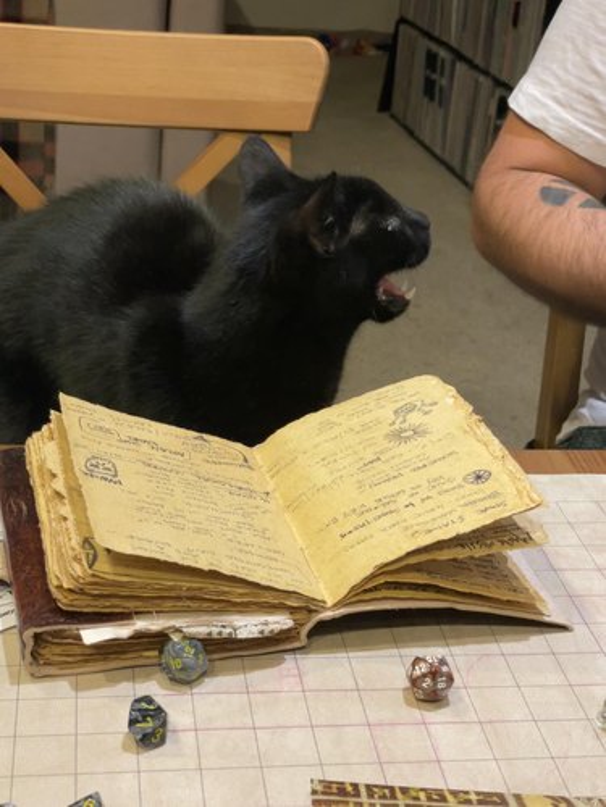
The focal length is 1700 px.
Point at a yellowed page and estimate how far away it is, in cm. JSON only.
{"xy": [388, 476], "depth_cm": 86.8}
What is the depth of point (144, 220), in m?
1.114
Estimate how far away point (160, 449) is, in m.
0.877
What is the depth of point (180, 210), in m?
1.134
